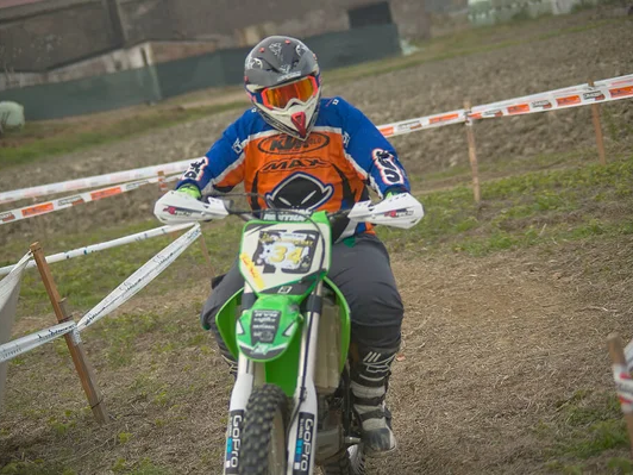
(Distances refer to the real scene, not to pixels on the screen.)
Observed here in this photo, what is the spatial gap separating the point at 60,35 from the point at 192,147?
87.0ft

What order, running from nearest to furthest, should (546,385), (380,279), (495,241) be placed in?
(380,279) < (546,385) < (495,241)

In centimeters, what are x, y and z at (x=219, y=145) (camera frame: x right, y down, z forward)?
(-54, -51, 481)

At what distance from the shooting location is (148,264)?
6.66 m

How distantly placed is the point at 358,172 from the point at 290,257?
3.29 ft

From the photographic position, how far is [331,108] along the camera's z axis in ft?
15.5

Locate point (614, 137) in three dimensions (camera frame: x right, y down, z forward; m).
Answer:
(4.33, -1.45, 12.60)

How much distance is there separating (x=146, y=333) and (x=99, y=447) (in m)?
2.56

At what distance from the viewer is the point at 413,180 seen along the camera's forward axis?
45.0ft

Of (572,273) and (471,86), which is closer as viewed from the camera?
(572,273)

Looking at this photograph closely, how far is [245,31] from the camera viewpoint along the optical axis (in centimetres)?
4736

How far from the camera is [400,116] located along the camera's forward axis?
59.8 feet

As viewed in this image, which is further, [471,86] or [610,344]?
[471,86]

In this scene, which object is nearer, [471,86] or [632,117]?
[632,117]

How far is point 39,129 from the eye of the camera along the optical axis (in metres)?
34.0

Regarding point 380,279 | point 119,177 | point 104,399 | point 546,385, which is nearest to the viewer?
point 380,279

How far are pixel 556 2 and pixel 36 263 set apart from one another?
130ft

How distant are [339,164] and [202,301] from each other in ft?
14.9

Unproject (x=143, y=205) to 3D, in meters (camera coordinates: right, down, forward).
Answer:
(-3.08, -0.57, 15.34)

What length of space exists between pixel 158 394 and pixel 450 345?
224 centimetres

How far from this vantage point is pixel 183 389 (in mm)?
6562

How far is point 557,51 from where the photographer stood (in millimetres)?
24838

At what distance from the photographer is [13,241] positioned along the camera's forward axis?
15.2 metres
